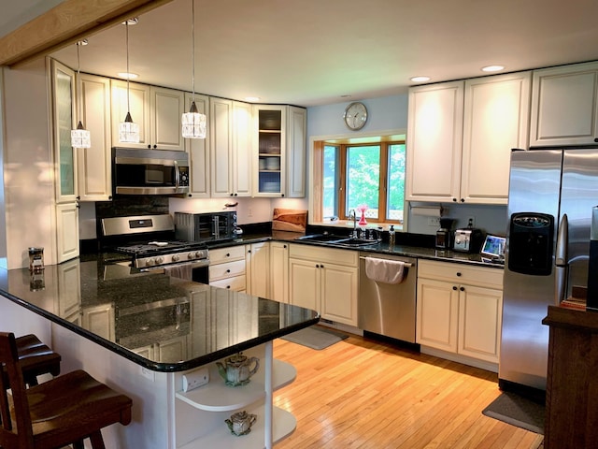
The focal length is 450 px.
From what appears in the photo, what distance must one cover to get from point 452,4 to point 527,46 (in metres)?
0.97

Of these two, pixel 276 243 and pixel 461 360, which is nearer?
pixel 461 360

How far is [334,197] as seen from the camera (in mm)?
5426

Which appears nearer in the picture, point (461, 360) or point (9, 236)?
point (9, 236)

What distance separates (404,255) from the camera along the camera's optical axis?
393 cm

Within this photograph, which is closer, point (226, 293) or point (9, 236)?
point (226, 293)

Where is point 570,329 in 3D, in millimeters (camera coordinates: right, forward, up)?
(1187, 1980, -460)

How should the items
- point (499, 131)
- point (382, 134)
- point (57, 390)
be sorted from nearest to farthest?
point (57, 390), point (499, 131), point (382, 134)

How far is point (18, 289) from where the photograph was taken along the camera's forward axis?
2537mm

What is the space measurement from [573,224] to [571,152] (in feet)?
1.58

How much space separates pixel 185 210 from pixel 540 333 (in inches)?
134

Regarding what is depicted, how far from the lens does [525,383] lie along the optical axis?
3271 mm

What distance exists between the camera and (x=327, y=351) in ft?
13.3

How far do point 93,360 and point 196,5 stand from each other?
5.88 ft

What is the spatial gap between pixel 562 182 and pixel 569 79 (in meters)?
0.84

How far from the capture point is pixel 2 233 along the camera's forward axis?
296 centimetres

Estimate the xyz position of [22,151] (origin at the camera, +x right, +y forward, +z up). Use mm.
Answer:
(-1794, 2943, 477)

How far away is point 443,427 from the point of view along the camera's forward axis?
2.83 metres

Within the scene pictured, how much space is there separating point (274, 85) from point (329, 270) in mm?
1832

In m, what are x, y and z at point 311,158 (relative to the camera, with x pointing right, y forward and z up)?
(0.15, 5.24, 0.76)

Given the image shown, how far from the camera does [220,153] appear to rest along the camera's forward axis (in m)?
4.73

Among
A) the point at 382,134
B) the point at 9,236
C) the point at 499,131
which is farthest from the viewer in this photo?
the point at 382,134

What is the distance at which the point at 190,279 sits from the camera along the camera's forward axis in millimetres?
4031
